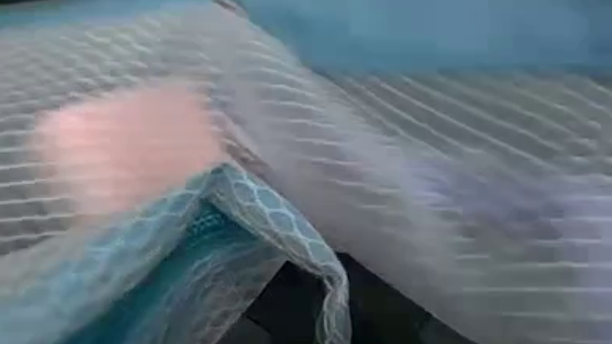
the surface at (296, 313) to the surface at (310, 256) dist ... 2.4 centimetres
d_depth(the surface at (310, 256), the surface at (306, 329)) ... 2.8 centimetres
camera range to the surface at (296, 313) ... 7.5 centimetres
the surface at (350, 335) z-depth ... 7.8 centimetres
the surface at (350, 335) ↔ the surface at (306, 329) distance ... 1.1 centimetres
